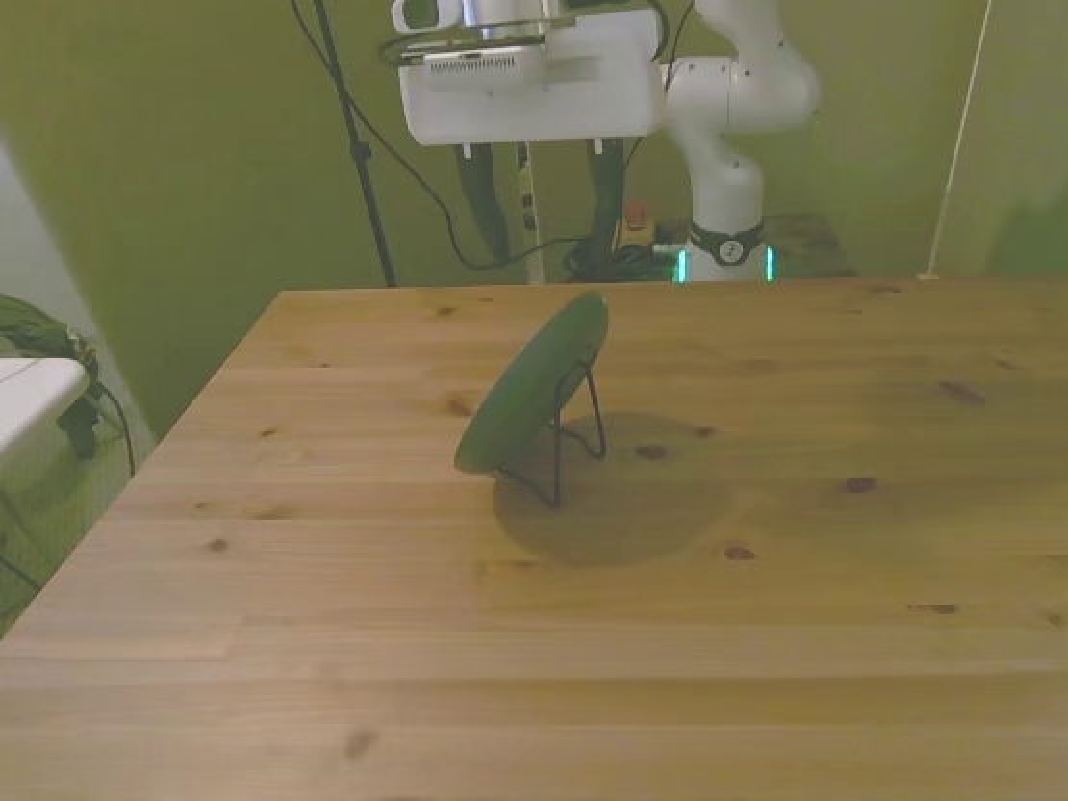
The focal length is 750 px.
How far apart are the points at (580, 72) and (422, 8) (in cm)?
11.8
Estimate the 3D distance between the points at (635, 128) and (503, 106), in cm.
10.1
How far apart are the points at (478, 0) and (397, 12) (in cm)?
7.4
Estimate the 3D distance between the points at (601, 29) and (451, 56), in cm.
11.8
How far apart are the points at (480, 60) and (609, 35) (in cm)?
10.2
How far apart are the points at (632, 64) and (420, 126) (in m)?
0.18
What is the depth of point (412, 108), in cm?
56.2
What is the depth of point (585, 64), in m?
0.50
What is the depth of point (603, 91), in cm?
50.3
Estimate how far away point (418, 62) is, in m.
0.54
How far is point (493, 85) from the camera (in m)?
0.53
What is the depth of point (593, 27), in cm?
48.8
